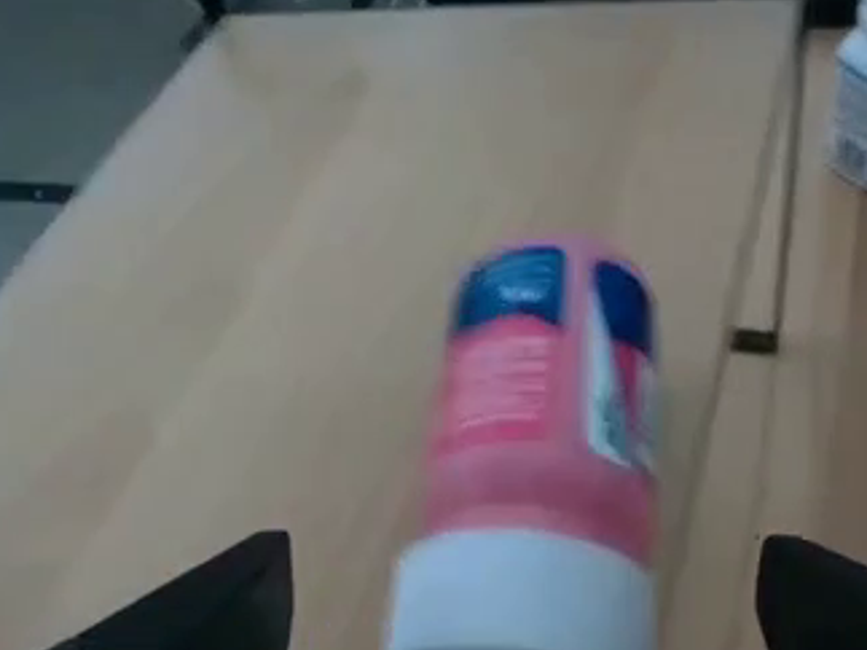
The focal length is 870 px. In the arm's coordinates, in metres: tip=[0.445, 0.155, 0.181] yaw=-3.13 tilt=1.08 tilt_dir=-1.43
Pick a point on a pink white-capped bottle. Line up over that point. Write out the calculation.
Pink white-capped bottle: at (522, 619)
Where the gripper would land: (547, 588)
Error right in the picture ≈ -0.003 m
Error up in the picture ≈ -0.004 m
Picture right, in the arm's axes = (cos(yaw), sin(yaw)) = (cos(-3.13), sin(-3.13)) = (-1.000, -0.012)
Picture up, in the arm's axes = (-sin(yaw), cos(yaw)) = (0.012, -1.000)
Move = error right × picture right + error up × picture up = -0.003 × (-1.000, -0.012) + (-0.004) × (0.012, -1.000) = (0.003, 0.004) m
New position = tip + move = (0.445, 0.155) + (0.003, 0.004) = (0.448, 0.159) m
Distance to move = √(0.003² + 0.004²) = 0.005 m
Lined up already (within 0.02 m)? 0.005 < 0.02, so yes
